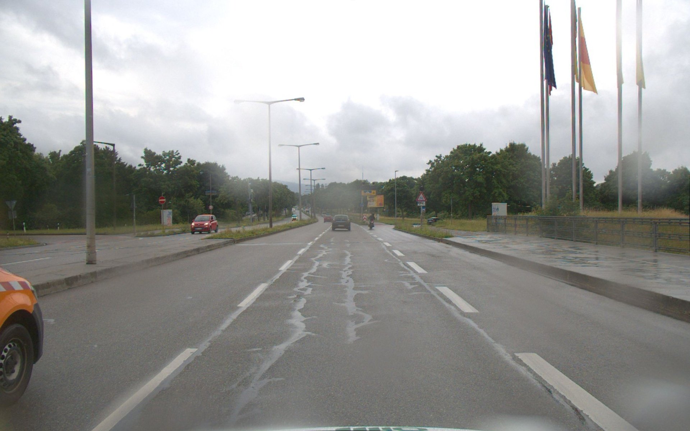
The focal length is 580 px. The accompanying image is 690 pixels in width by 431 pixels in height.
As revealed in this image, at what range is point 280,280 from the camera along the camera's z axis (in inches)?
509

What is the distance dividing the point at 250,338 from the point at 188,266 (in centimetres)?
922

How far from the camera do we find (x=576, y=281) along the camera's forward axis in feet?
43.5

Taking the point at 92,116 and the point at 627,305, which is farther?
the point at 92,116

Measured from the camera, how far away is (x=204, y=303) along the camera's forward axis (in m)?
9.35

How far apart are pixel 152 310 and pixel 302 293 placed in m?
2.87

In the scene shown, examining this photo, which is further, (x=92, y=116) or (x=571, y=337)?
(x=92, y=116)

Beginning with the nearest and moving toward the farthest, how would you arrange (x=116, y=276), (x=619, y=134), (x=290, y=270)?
(x=116, y=276), (x=290, y=270), (x=619, y=134)

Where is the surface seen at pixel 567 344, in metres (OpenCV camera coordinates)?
(2.57, 1.50, 6.88)

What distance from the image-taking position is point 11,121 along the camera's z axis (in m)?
67.1

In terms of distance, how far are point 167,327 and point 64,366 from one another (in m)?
1.88

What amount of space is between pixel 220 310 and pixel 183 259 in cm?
913

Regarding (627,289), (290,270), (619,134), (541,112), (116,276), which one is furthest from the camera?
(541,112)

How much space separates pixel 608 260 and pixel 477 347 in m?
10.3

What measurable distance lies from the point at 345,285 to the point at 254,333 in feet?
16.0

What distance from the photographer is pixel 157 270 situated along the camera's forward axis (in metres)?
14.4

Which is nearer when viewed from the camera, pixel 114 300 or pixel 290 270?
pixel 114 300

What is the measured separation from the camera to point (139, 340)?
22.4 feet

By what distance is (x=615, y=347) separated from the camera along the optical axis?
22.4 feet

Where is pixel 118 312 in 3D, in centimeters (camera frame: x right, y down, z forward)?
(-335, 138, 837)

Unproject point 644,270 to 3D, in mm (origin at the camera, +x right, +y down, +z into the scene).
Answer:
(6629, 1260, 13088)

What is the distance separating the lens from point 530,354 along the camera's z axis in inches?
250

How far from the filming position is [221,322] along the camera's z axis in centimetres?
798
